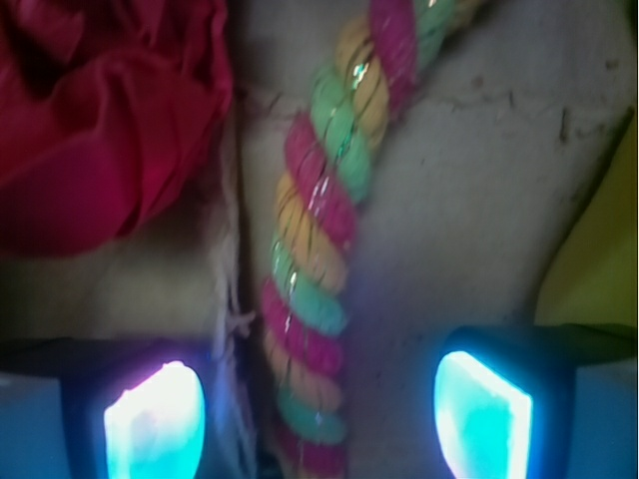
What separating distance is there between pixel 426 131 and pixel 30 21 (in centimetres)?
7.1

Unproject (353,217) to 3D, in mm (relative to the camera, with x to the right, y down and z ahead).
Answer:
(10, -5, 63)

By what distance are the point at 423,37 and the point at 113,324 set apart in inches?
3.58

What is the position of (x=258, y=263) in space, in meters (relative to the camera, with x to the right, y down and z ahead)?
(-0.010, 0.005, 0.075)

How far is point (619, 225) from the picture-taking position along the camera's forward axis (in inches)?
2.37

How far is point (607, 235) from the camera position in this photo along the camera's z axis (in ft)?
0.205

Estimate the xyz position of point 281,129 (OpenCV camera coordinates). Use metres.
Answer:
(-0.005, -0.024, 0.070)

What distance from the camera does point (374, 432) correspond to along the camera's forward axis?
0.085m

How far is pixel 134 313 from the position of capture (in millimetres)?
78

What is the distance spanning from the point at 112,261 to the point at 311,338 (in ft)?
0.162

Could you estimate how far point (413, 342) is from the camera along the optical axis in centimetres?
8.1

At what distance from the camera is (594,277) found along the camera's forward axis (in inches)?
2.47

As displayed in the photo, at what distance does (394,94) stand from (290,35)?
27mm

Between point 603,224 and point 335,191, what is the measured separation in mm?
58

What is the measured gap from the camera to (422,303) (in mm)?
80

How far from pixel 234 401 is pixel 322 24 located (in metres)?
0.079

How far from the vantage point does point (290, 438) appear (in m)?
0.076

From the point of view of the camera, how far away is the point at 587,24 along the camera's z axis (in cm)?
6.7
